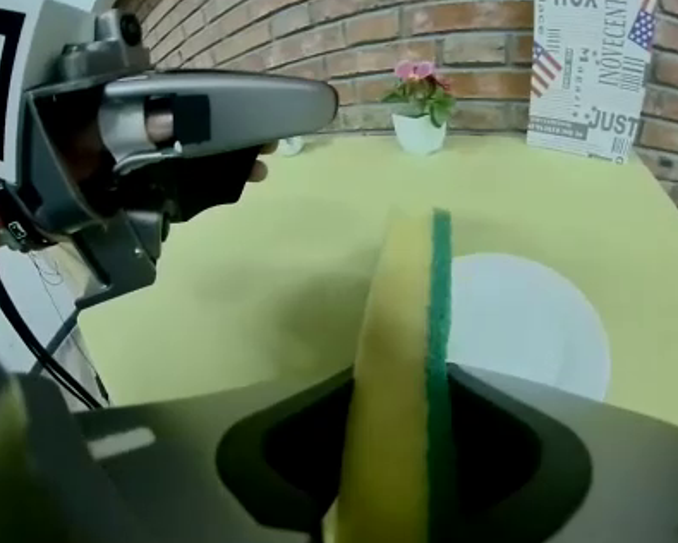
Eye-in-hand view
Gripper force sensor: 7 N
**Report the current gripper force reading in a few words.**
7 N

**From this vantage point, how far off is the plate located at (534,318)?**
149 millimetres

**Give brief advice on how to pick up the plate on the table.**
Grip it gently by the rim.

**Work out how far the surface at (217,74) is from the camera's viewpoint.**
88 millimetres

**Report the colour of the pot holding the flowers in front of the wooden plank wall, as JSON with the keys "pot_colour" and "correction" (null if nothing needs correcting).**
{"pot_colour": "white", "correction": "The wall behind the flowers is brick, not wooden planks."}

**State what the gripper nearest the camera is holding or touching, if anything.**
It is holding a yellow sponge with a green scouring side.

